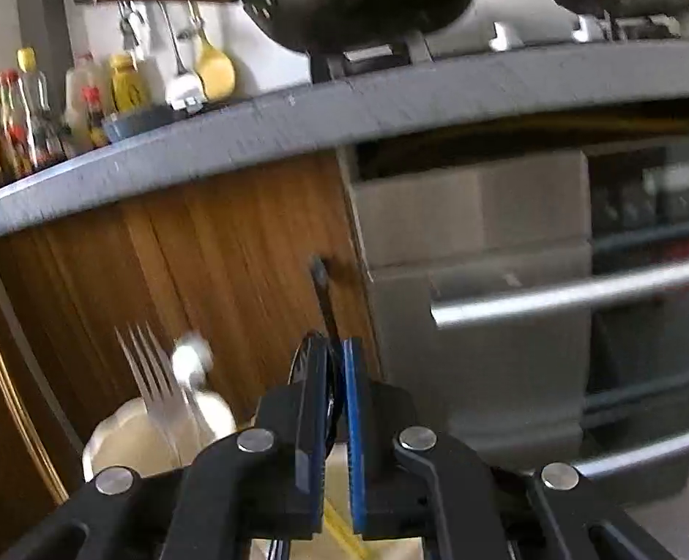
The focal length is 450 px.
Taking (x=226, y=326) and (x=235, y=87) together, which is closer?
(x=226, y=326)

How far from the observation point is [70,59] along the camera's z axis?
33.87 inches

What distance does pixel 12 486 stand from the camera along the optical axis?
1.433 ft

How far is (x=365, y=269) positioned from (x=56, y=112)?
2.850 feet

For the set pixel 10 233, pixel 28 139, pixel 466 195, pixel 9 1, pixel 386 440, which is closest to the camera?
pixel 386 440

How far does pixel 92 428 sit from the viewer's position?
545 millimetres

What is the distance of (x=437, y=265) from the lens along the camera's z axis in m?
0.380

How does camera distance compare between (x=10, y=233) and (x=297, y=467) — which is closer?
(x=297, y=467)

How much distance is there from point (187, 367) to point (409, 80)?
0.237m

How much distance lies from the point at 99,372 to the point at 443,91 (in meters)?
0.494

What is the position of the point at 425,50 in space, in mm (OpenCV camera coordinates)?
(107, -294, 522)

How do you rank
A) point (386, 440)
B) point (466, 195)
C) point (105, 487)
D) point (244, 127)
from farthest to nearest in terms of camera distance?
1. point (466, 195)
2. point (244, 127)
3. point (386, 440)
4. point (105, 487)

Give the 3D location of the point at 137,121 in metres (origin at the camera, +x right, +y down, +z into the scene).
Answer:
(-0.326, -0.244, 0.623)

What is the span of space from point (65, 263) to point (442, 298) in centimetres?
40.0

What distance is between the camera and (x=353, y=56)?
57.4 centimetres

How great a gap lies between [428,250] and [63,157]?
0.680m

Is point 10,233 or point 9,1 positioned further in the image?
point 9,1

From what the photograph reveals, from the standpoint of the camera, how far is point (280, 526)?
0.226 feet

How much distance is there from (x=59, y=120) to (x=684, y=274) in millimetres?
1083

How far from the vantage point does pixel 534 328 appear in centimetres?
39.1

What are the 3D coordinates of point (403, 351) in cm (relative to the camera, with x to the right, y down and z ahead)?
(5.6, 6.7, 41.8)

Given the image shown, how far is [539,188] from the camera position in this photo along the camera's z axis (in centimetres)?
34.0

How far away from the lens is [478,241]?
14.40 inches
